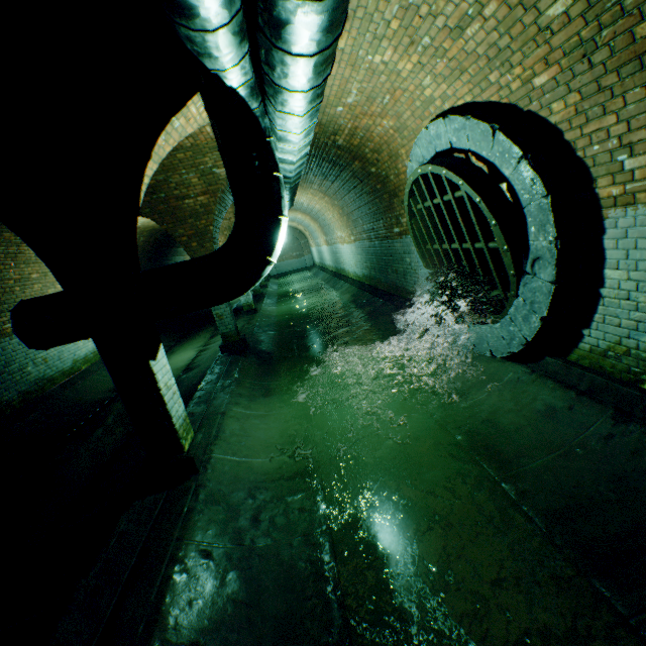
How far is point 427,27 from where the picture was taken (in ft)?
10.5

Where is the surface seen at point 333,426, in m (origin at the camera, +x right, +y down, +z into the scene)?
(0.16, 1.57, 4.90)

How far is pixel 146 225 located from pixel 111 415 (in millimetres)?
7424

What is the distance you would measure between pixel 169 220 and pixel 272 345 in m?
4.07

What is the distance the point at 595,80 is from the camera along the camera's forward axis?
254 centimetres

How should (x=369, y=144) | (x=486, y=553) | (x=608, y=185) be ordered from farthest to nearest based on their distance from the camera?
1. (x=369, y=144)
2. (x=608, y=185)
3. (x=486, y=553)

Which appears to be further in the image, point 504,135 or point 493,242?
point 493,242

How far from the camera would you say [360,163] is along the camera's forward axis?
24.1 feet

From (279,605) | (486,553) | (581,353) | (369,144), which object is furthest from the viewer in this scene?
(369,144)

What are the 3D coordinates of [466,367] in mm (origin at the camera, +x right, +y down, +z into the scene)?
(2256, 705, 5066)

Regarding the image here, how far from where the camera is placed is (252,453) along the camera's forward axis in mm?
4277

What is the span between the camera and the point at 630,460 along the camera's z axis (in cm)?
275

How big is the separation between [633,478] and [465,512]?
1352 mm

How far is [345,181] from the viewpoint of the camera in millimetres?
9164

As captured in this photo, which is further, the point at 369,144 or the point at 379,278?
the point at 379,278

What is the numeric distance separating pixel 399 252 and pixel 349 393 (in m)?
4.14

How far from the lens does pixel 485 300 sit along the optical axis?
16.0 ft

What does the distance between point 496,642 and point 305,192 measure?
1320 centimetres

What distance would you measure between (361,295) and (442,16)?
9.46 meters

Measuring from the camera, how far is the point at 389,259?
30.0ft

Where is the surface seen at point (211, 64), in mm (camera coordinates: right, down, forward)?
(-900, -2090, 2607)

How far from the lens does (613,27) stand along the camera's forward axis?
2.25 meters
